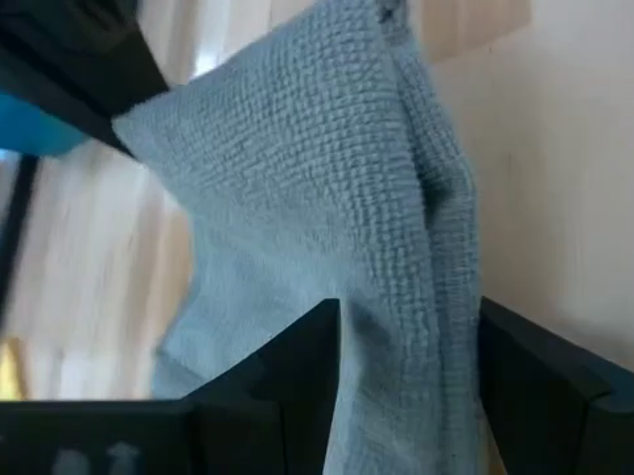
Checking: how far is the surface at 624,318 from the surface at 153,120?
126 mm.

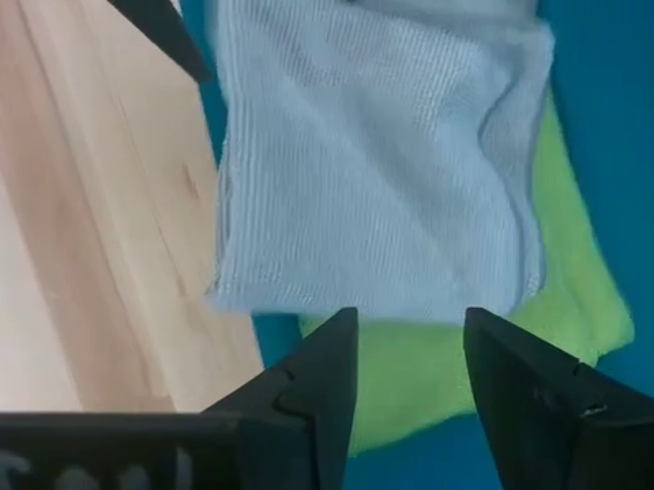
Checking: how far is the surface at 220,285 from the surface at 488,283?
115 mm.

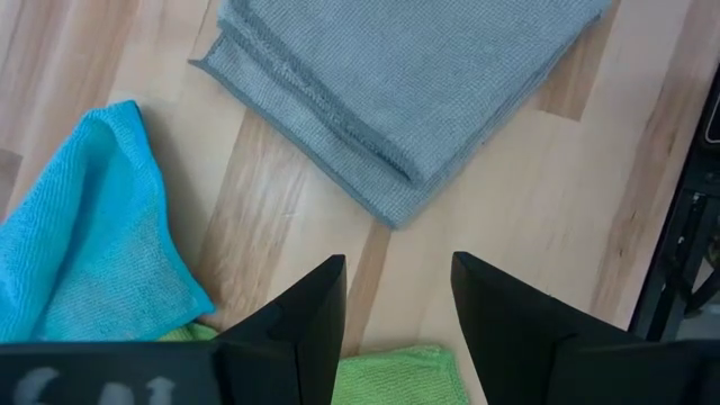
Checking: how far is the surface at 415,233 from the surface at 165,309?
140 mm.

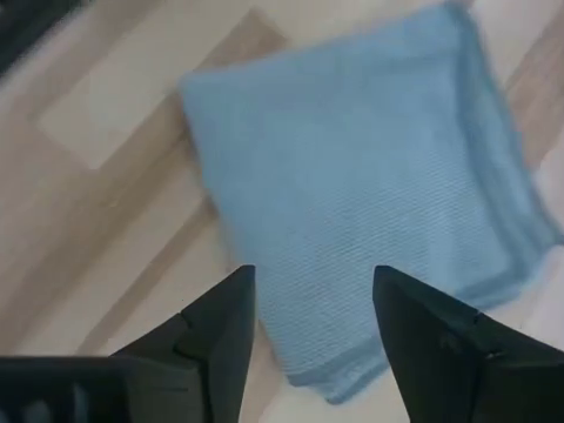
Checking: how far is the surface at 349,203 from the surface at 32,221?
139 mm.

